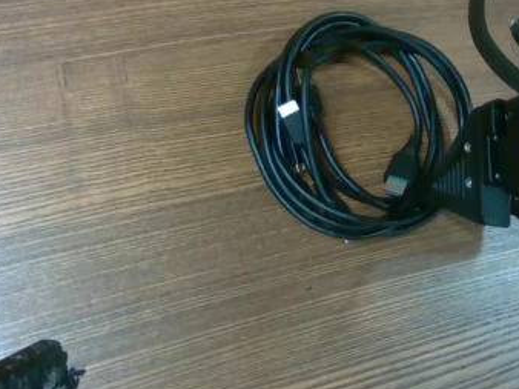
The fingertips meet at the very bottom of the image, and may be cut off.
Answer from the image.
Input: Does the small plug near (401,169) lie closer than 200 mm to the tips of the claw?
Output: no
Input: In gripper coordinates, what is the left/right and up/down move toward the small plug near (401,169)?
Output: right 61 mm and down 62 mm
